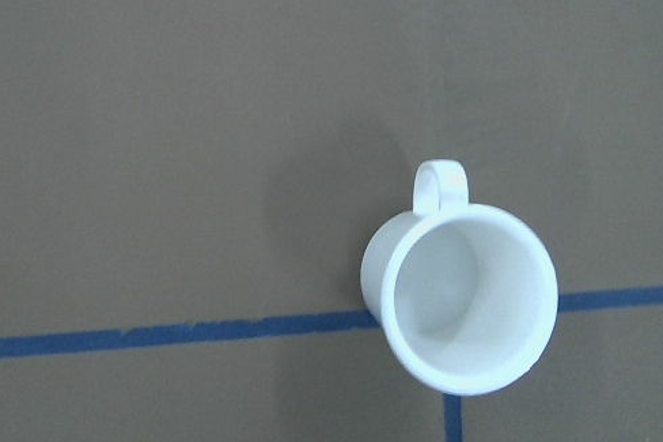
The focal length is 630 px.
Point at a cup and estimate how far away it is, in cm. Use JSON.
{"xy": [459, 283], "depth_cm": 31.3}
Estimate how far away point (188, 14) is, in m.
0.315
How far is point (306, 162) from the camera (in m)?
0.315
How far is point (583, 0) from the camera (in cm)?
33.5
